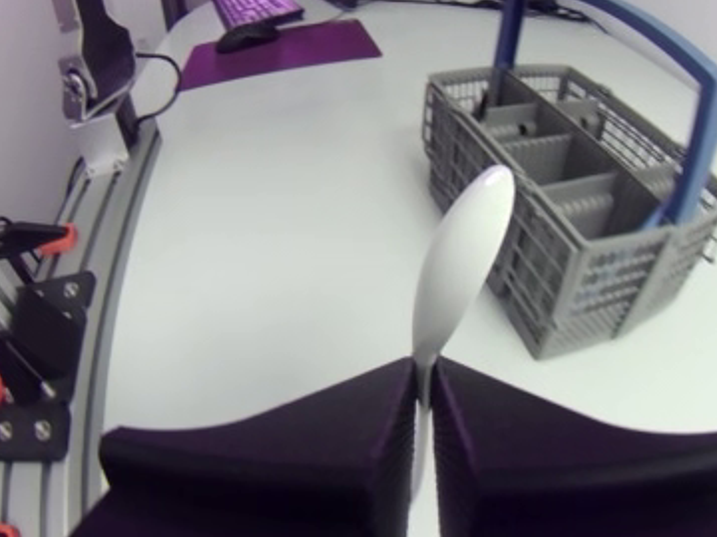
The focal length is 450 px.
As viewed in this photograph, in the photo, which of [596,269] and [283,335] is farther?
[283,335]

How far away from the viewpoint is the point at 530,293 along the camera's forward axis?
0.268 meters

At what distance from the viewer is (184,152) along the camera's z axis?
1.710ft

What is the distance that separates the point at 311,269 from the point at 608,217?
0.231m

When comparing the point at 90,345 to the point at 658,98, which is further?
the point at 658,98

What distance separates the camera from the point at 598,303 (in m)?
0.242

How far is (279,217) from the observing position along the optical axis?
0.419 metres

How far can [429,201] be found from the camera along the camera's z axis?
0.418 meters

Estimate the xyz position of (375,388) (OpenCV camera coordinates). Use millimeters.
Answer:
(3, 22, 82)

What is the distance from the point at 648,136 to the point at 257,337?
1.110ft

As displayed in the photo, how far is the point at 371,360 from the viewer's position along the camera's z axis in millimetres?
307

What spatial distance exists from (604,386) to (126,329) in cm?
36.8

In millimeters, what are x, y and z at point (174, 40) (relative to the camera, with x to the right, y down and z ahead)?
(-442, -508, 886)

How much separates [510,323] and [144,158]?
42.6 centimetres

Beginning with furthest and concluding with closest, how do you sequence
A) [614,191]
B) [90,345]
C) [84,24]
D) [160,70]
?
1. [160,70]
2. [84,24]
3. [90,345]
4. [614,191]

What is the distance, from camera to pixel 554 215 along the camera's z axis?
22.1 cm

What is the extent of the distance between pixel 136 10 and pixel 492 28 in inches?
99.13

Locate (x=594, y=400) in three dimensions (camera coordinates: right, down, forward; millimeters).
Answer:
(155, 92, 266)

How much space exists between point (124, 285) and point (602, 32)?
1.029 metres

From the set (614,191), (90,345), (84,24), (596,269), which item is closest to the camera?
(596,269)

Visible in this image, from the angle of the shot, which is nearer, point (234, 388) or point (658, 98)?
point (234, 388)

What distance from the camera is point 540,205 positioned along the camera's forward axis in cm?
23.2

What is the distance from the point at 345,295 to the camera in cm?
34.9
